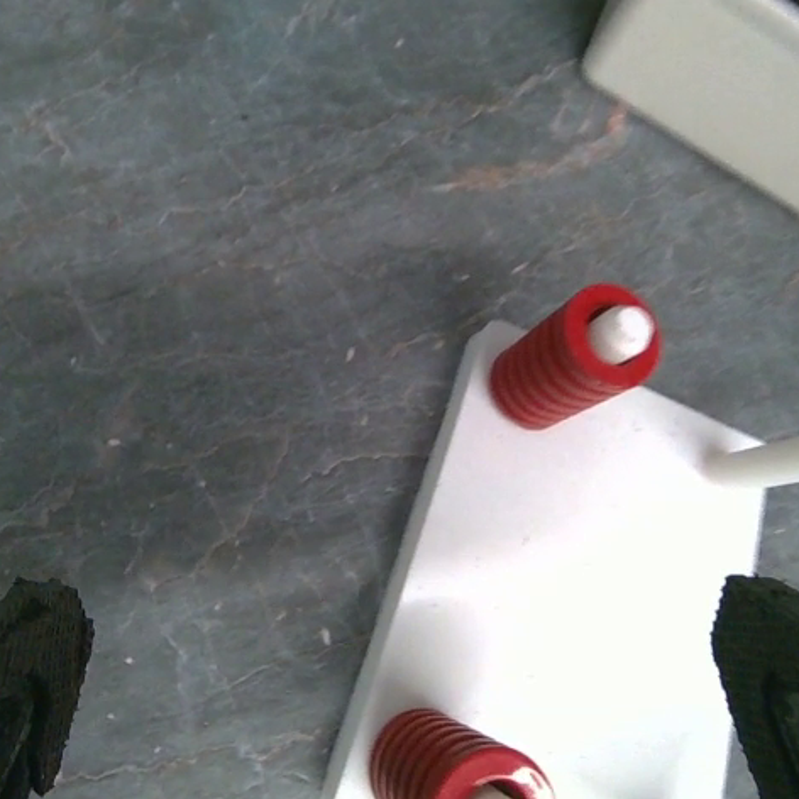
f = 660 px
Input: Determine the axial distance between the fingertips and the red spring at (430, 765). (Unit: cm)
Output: 2.9
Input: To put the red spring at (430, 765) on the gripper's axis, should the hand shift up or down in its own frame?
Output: down
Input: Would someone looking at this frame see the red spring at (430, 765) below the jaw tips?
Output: Yes
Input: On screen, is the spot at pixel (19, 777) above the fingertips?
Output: No
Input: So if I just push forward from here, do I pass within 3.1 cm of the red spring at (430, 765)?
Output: No
